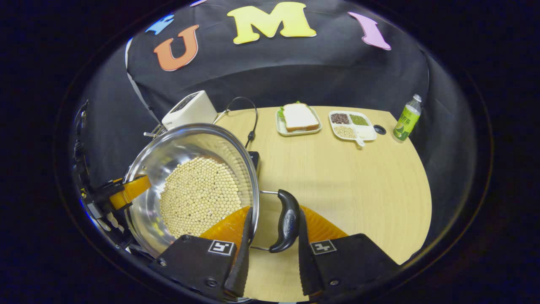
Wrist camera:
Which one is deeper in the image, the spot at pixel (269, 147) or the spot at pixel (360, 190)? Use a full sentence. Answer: Looking at the spot at pixel (360, 190) and the spot at pixel (269, 147), the one further back is the spot at pixel (269, 147).
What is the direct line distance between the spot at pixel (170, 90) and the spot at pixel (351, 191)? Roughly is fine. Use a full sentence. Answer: The segment joining the spot at pixel (170, 90) and the spot at pixel (351, 191) has a length of 954 millimeters.
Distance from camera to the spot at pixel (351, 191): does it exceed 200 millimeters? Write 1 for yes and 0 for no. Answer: 1
